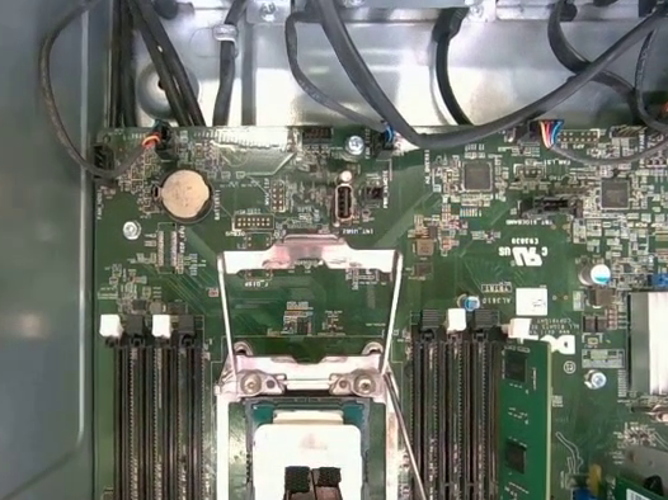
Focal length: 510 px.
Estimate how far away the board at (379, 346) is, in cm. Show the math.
Physical span: about 22.4 cm
Edge pixels: (94, 344), (627, 348)
Span in pixels = sqrt((627 - 94)^2 + (348 - 344)^2) = 533 px
Depth = focal length * physical span / span in pixels = 510 * 22.4 / 533 = 21.4 cm
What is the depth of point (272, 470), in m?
0.199
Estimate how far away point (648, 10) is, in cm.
16.6
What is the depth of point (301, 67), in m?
0.227
